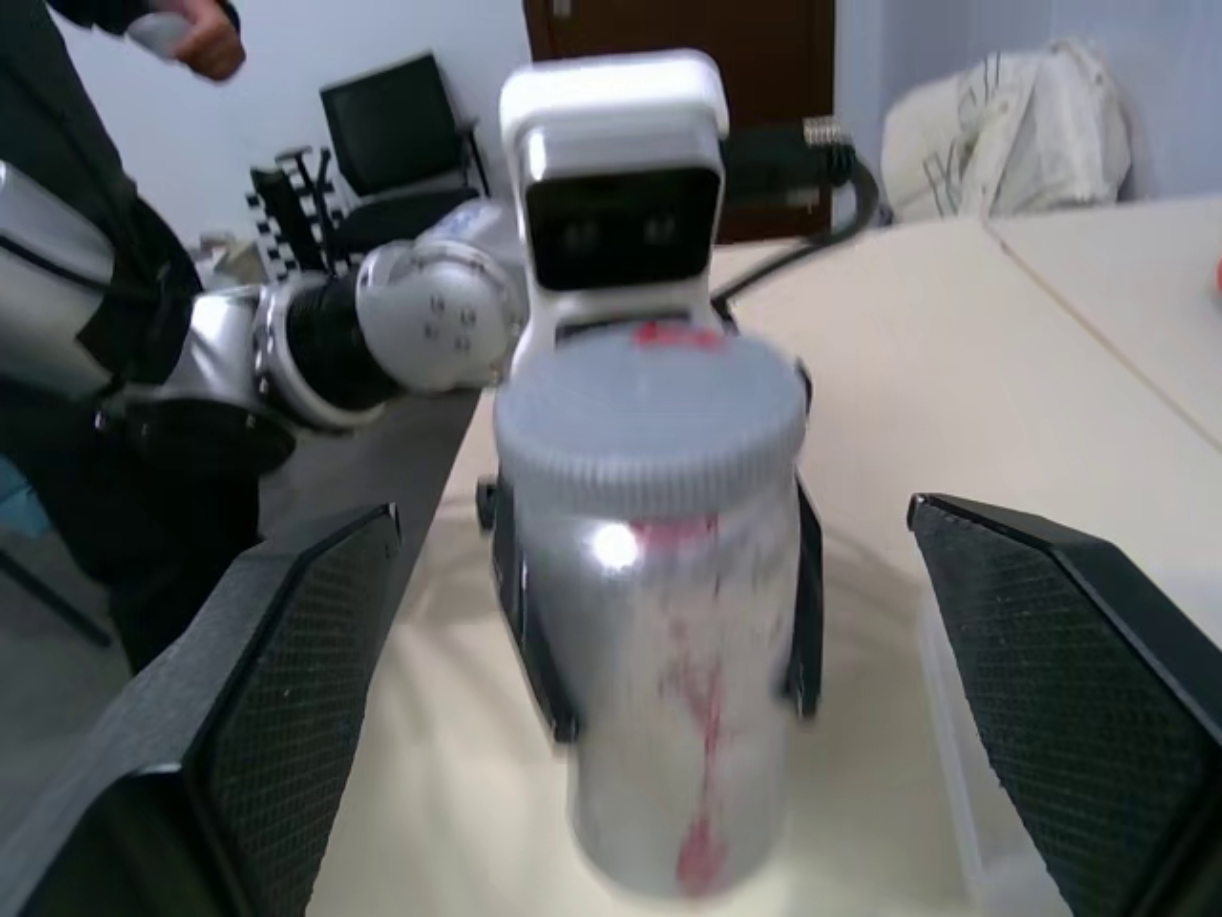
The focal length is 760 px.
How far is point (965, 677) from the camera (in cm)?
9.0
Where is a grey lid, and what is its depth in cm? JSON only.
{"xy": [697, 421], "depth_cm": 10.9}
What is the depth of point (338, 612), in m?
0.08
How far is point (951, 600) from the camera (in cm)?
9.4
